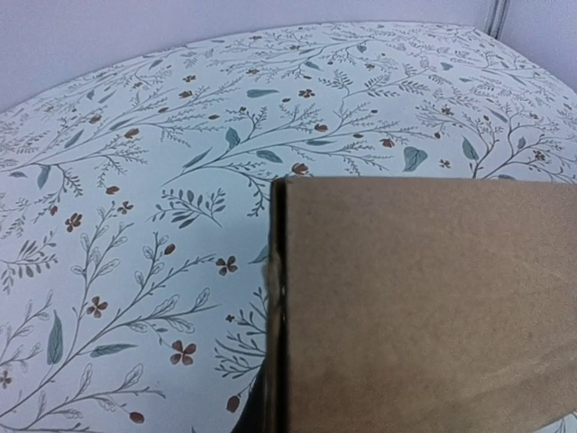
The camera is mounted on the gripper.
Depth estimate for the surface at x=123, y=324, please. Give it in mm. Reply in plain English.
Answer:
The depth of the surface at x=123, y=324 is 146 millimeters.
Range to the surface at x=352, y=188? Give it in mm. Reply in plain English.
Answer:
Relative to the camera, the surface at x=352, y=188 sits at a depth of 64 millimeters.
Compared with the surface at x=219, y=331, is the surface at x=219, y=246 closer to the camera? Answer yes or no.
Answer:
no
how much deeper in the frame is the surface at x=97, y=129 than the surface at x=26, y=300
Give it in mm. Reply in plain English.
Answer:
The front-to-back separation from the surface at x=26, y=300 back to the surface at x=97, y=129 is 119 millimeters.
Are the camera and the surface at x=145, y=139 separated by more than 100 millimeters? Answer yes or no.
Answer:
yes
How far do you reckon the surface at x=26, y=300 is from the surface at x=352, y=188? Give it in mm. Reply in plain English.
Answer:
The straight-line distance between the surface at x=26, y=300 and the surface at x=352, y=188 is 218 millimeters.
